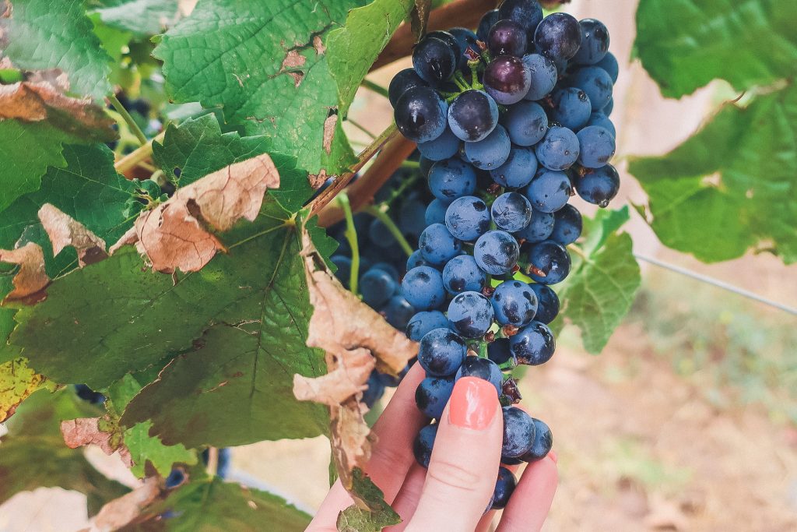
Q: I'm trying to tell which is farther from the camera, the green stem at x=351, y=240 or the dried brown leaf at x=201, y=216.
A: My answer is the green stem.
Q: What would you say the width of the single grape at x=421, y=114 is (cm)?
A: 1.5 cm, roughly.
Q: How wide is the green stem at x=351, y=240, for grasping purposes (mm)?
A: I'd estimate 4 mm.
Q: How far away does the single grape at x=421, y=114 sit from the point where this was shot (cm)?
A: It's 24.0 cm away.
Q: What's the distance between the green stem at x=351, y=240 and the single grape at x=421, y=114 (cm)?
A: Around 8.7 cm.
